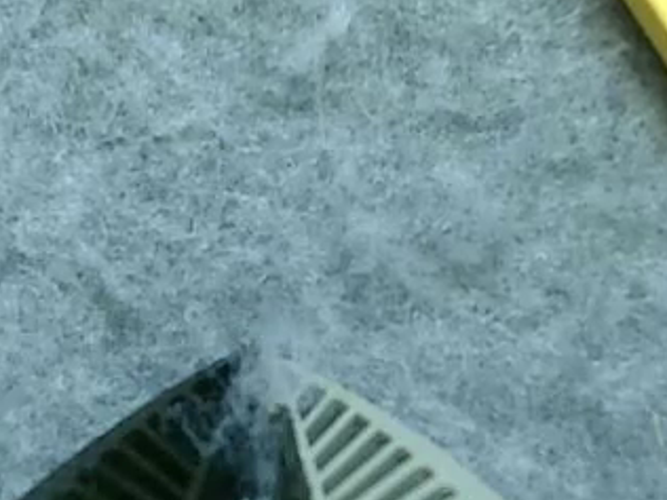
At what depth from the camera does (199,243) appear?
14.1 centimetres

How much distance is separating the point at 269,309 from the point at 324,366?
12 mm

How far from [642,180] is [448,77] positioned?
30 mm

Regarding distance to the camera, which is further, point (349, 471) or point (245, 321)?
point (245, 321)

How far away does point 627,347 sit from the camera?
13.1cm

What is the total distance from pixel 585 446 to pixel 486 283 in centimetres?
2.5

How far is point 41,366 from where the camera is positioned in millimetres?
144

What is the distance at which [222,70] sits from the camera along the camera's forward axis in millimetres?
142

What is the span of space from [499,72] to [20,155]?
0.074m

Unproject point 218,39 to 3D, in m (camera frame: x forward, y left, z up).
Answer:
(0.143, 0.017, 0.032)

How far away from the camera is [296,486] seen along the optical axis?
10.7cm

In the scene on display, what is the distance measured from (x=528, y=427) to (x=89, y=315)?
0.217ft

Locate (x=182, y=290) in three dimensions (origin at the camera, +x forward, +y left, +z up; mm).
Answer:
(141, 22, -6)

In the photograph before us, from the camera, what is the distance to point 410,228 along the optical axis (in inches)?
5.37

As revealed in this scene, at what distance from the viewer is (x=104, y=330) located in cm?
14.2

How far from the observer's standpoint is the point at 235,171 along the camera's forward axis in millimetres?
141

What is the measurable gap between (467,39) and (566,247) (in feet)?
0.108

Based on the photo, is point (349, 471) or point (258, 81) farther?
point (258, 81)

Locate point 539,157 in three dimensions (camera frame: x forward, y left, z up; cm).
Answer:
(13.5, -2.9, 1.3)

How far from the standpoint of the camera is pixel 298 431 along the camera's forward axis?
11.4cm

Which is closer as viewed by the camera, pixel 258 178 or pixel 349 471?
pixel 349 471
